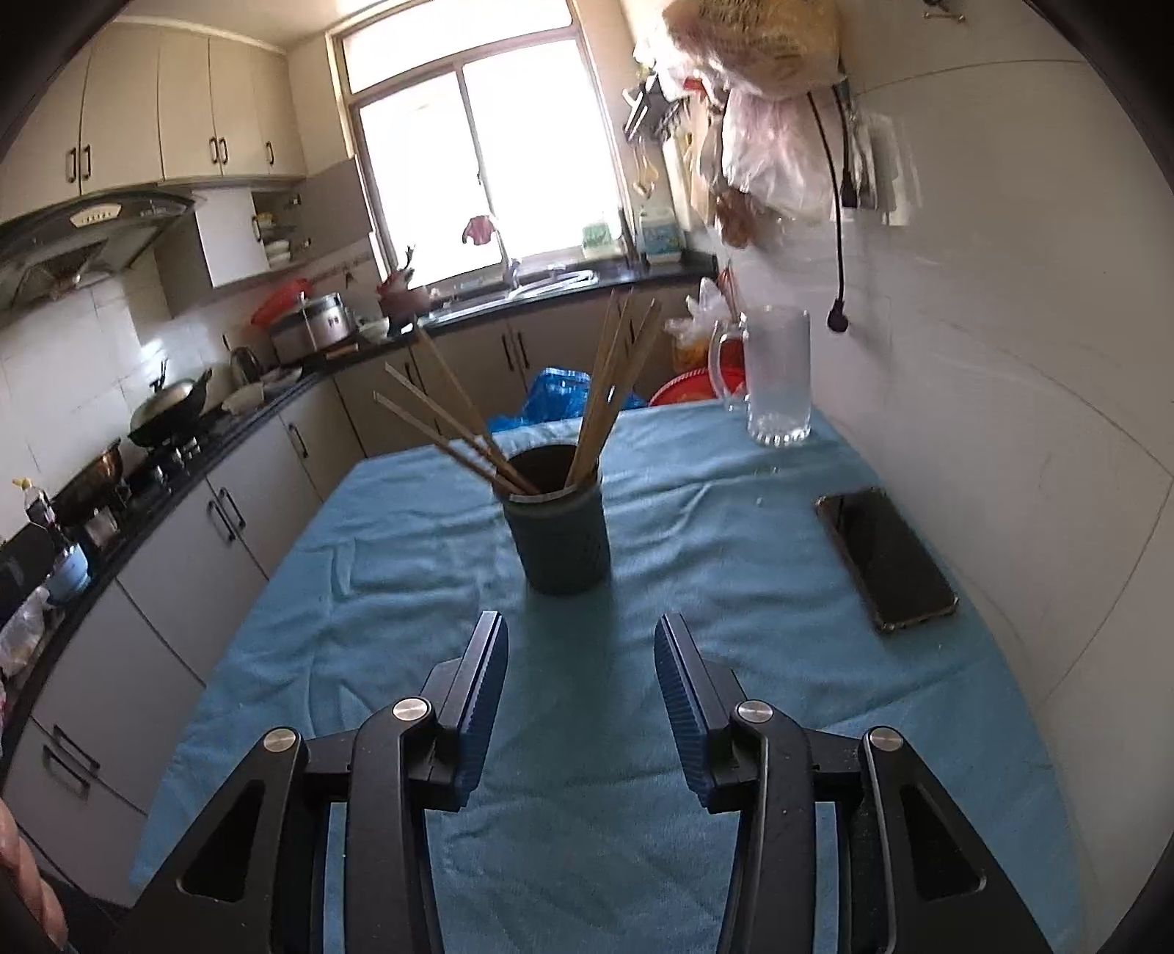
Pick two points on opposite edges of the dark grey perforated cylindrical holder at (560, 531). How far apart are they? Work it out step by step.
Physical size: about 12.2 cm
Edge pixels: (535, 448), (585, 590)
Size in pixels = sqrt((585 - 535)^2 + (590 - 448)^2) = 151 px
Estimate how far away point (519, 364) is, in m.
1.474
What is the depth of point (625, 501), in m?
0.454
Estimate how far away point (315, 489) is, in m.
1.346
